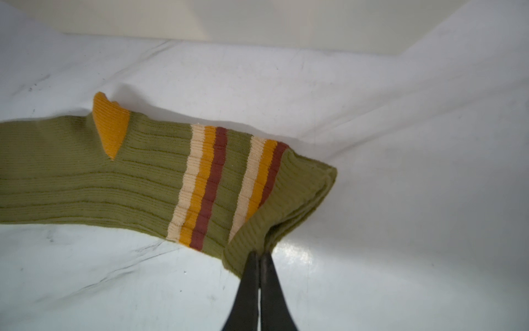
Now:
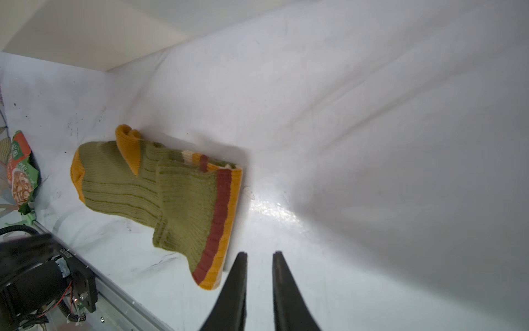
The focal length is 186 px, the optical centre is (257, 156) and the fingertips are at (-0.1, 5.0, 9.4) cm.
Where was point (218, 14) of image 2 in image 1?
[251, 33]
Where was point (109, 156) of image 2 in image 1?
[61, 136]
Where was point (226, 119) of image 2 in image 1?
[233, 123]
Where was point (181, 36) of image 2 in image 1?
[201, 36]
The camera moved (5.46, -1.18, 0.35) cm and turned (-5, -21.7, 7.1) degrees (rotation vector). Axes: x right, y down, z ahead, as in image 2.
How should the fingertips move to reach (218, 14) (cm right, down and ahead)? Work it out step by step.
Same point in image 1: (251, 33)
Lens distortion: small
With the camera's turn undone = (251, 33) rotated by (5, 21.7, -7.1) degrees = (307, -1)
Shift in x = 307 - 218 = 89 px
Pixels from centre = 307 - 257 = 50 px
Depth = (focal length * move right - pixels from centre * move ahead) / shift = (186 * 5.46 - 50 * 0.35) / 89 = (1015.56 - 17.5) / 89 = 998.06 / 89 = 11.2 cm
Right of the camera ~ -2.4 cm
Down from the camera ~ -8.1 cm
Offset = (right, down, depth) - fingertips = (-2.4, -8.1, 11.2) - (-0.1, 5.0, 9.4) = (-2.3, -13.1, 1.8) cm
If I closed now, would that point be between the fingertips? no
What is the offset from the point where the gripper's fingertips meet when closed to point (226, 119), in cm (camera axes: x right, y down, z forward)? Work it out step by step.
Same point in image 1: (233, 123)
Lens distortion: small
With the camera's turn undone = (233, 123) rotated by (5, 21.7, -7.1) degrees = (299, 104)
Shift in x = 299 - 226 = 73 px
Pixels from centre = 299 - 257 = 42 px
Depth = (focal length * move right - pixels from centre * move ahead) / shift = (186 * 5.46 - 42 * 0.35) / 73 = (1015.56 - 14.7) / 73 = 1000.86 / 73 = 13.7 cm
Right of the camera ~ -2.4 cm
Down from the camera ~ -2.6 cm
Offset = (right, down, depth) - fingertips = (-2.4, -2.6, 13.7) - (-0.1, 5.0, 9.4) = (-2.3, -7.6, 4.3) cm
If I closed now, would that point be between the fingertips? no
